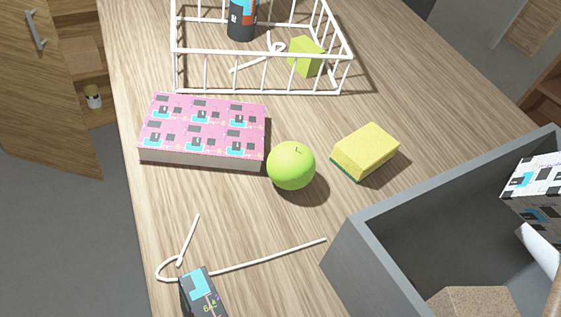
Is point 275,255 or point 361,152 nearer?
point 275,255

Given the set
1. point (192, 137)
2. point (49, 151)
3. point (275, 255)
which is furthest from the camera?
point (49, 151)

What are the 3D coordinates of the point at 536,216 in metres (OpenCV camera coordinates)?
(0.282, 0.064, 0.402)

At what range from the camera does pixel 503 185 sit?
611mm

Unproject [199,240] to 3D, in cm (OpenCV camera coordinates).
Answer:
(-10.2, 10.3, 45.9)

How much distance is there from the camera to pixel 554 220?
388 mm

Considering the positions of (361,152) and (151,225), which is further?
(361,152)

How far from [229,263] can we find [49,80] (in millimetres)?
1036

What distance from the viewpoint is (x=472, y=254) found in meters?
0.512

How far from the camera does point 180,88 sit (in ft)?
2.038

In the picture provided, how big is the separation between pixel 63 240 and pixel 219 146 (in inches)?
44.57

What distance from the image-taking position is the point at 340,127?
640mm

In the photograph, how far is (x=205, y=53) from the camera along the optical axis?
22.48 inches

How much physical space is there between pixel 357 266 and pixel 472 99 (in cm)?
55.3

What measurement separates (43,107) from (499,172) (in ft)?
4.438

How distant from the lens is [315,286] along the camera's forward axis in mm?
446

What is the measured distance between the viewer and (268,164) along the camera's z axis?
507 mm

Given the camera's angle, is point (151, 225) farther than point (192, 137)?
No

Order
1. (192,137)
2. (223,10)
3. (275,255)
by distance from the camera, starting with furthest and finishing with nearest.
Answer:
(223,10) > (192,137) > (275,255)

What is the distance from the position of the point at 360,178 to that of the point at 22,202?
4.652ft

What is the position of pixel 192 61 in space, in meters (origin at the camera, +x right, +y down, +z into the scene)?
(-0.167, -0.184, 0.688)

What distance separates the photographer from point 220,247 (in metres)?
0.457

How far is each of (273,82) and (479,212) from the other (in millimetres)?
413
